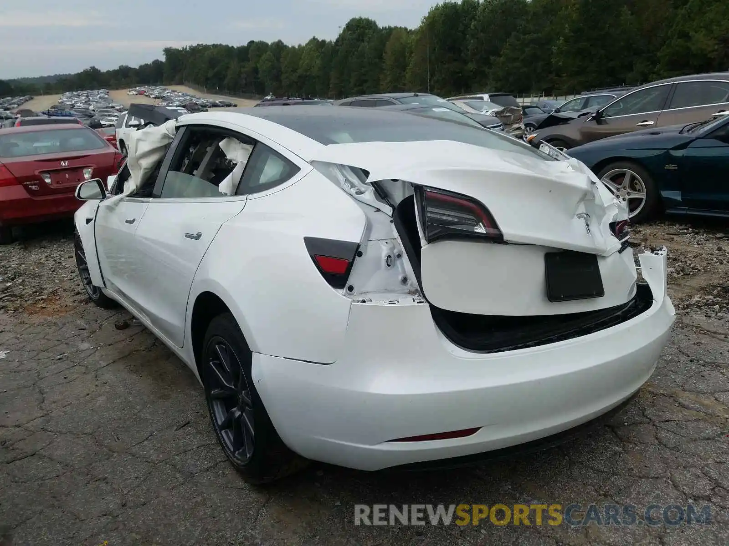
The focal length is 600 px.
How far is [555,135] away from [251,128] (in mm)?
7613

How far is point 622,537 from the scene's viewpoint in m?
2.16

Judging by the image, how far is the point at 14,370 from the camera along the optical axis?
3990 mm

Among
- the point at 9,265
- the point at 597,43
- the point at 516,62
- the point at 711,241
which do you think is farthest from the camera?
the point at 516,62

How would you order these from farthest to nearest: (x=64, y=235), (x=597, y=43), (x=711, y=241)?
1. (x=597, y=43)
2. (x=64, y=235)
3. (x=711, y=241)

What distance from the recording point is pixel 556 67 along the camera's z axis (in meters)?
60.2

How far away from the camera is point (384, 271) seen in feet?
6.72

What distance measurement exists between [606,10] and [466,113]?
167 ft

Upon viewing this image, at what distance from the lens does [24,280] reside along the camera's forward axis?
6.31m

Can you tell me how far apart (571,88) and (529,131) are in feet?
160

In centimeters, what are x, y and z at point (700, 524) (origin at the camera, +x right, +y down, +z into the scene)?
(122, 91, 219)

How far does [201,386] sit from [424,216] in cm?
210

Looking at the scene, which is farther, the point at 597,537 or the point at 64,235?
the point at 64,235

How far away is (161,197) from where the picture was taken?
10.9 ft

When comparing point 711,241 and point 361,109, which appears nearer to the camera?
point 361,109

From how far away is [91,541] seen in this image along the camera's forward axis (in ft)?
7.48

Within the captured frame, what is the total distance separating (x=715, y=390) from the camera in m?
3.12

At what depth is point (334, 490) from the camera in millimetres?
2506

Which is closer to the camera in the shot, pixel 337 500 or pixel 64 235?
pixel 337 500

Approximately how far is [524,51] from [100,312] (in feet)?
222

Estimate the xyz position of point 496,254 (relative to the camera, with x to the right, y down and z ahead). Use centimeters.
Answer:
(45, -6, 205)

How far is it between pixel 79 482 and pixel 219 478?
627 millimetres

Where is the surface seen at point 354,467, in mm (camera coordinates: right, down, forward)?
(-34, 675, 2094)
